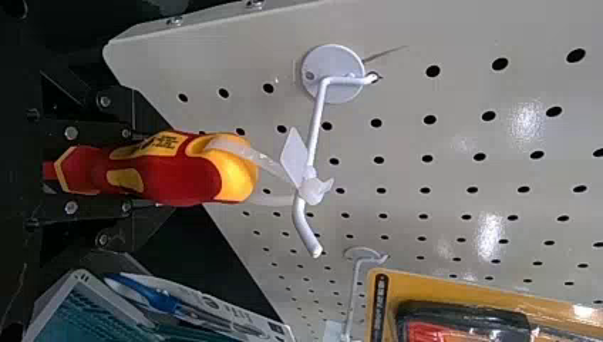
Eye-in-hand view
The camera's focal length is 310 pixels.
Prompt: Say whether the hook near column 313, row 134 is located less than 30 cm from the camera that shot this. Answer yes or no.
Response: Yes.

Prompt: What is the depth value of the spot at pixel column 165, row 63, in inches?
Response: 7.1 in.

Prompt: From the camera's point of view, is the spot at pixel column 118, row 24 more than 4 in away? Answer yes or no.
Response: Yes.

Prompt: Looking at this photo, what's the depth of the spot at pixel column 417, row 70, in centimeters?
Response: 15.3 cm.

